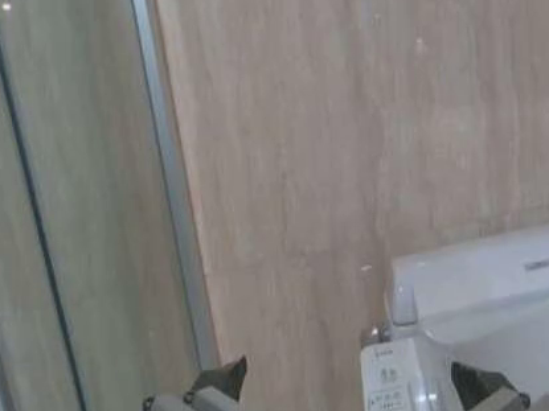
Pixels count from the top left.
Distance from camera to the surface at (160,201) minus distance to the side control panel @ (390,372): what is it? No need to be exact.
=> Relative to the camera, the surface at (160,201) is deeper than the side control panel @ (390,372) by 27 cm.
Work out how far the surface at (214,103) is from the camera's viewpoint. No need to be exact.
=> The surface at (214,103) appears at a camera distance of 88 cm.
The surface at (398,4) is how far from the camera? No need to be exact.
=> The surface at (398,4) is at a depth of 80 cm.
Along the viewing direction, how far away is the surface at (476,115)? No need to be exact.
=> Looking through the camera, the surface at (476,115) is about 81 cm away.
Depth reading at the surface at (214,171)? No need to be exact.
=> The estimated depth of the surface at (214,171) from the camera is 90 cm.
What is the distance between the camera and the surface at (357,111)? No need to be exact.
=> The surface at (357,111) lies at roughly 84 cm from the camera.
What's the 3D distance the surface at (214,103) to the side control panel @ (390,372)? No need to be exact.
=> A string stretched from the surface at (214,103) to the side control panel @ (390,372) would measure 51 cm.
